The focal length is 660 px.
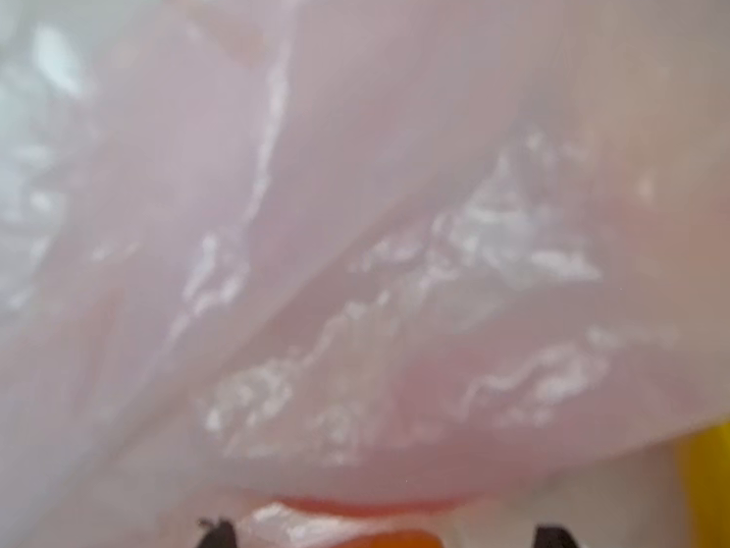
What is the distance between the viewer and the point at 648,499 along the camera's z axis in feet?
0.453

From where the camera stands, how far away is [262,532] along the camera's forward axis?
0.489 ft

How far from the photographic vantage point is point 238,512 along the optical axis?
0.150 metres

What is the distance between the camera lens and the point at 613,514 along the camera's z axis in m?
0.140
